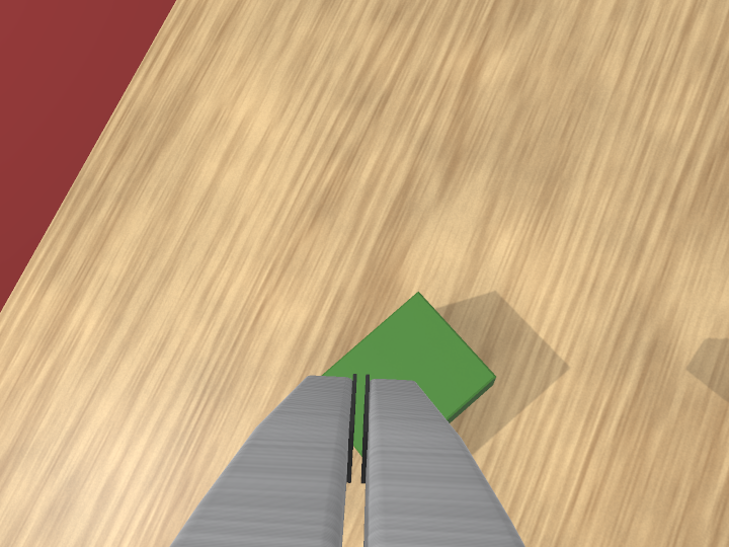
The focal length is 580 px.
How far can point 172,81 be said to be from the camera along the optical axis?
29.2 cm

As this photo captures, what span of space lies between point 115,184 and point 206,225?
0.178ft

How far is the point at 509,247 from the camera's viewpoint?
23.9cm

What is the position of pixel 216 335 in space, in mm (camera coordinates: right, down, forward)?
(-64, 27, 252)

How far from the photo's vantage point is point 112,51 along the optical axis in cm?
63.8

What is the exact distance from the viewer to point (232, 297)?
0.837 feet

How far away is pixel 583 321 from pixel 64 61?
592 mm

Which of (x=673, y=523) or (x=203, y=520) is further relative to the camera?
(x=673, y=523)

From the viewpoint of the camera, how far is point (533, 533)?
0.210 m

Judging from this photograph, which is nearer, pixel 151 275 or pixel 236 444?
pixel 236 444

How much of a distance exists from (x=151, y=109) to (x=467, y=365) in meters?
0.204

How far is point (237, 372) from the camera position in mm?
246

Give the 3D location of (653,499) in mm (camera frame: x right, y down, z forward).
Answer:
(102, 80, 206)

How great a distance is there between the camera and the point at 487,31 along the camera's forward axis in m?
0.268

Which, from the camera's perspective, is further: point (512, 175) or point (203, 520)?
point (512, 175)

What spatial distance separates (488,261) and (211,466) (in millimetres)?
141

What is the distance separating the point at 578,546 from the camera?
206 millimetres
